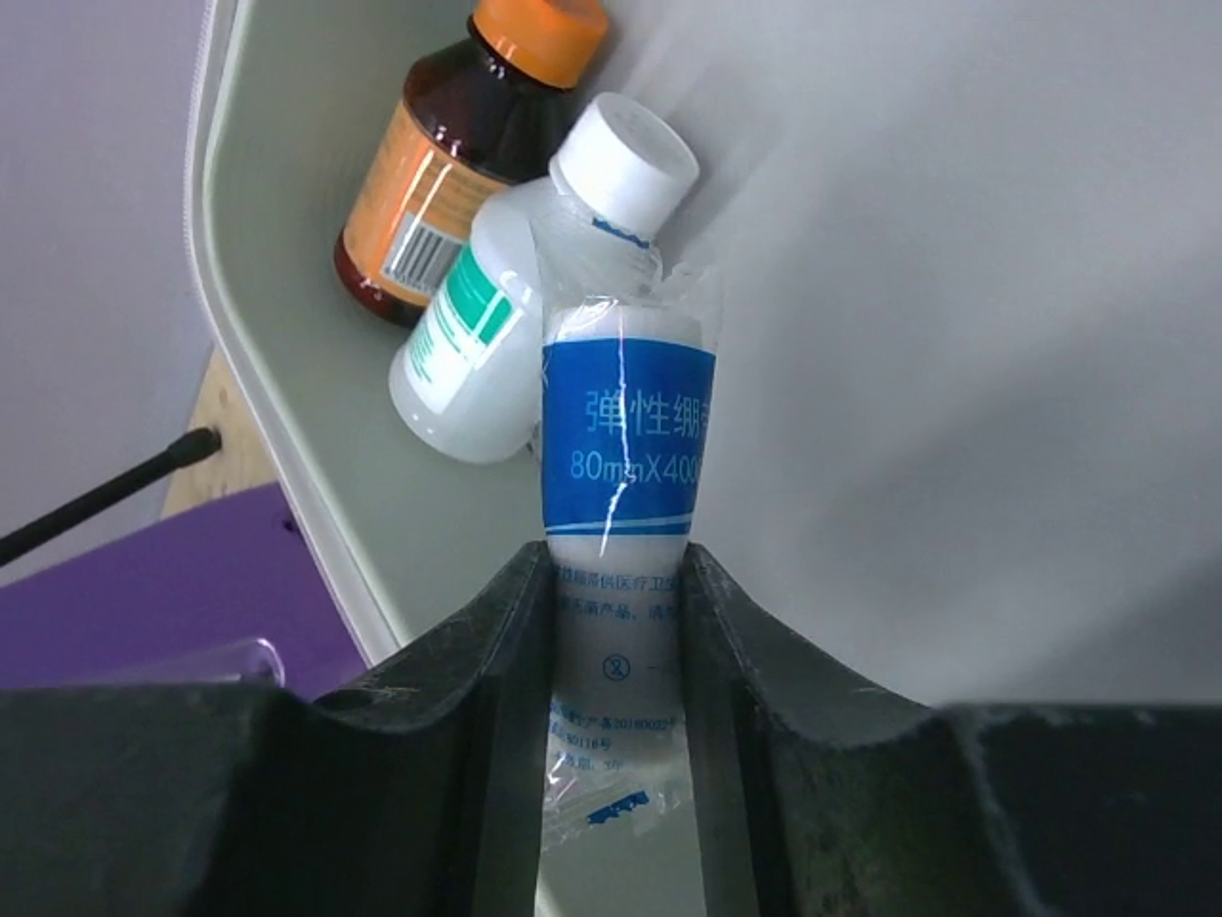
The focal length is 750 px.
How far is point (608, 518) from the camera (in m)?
0.13
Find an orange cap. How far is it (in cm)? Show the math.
Pixel: (548, 39)
Endpoints: (489, 43), (598, 43)
Size in pixels = 598 − 489 = 109 px
Actual size ≈ 2.6 cm
Distance = focal length × actual size / size in pixels = 750 × 2.6 / 109 = 17.9 cm
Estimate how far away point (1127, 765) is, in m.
0.03
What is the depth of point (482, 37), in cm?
17.7
